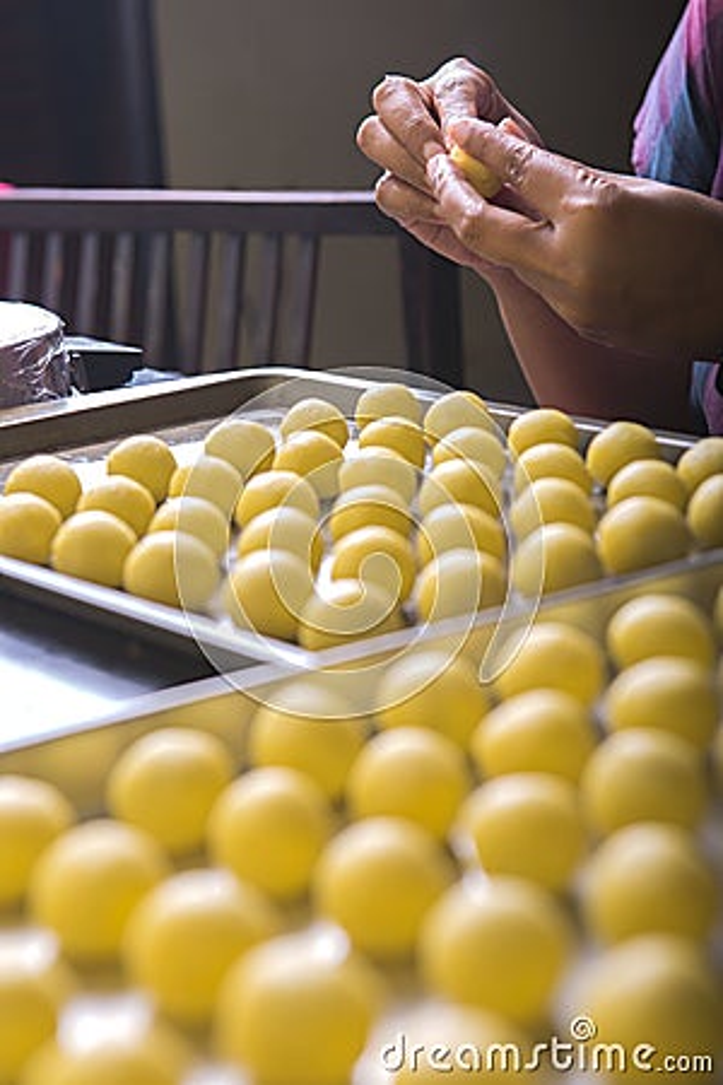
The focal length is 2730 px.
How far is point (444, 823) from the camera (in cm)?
60.7
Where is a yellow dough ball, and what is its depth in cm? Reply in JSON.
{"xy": [194, 939], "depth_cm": 55.7}
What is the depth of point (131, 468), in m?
0.826
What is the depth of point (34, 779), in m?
0.616
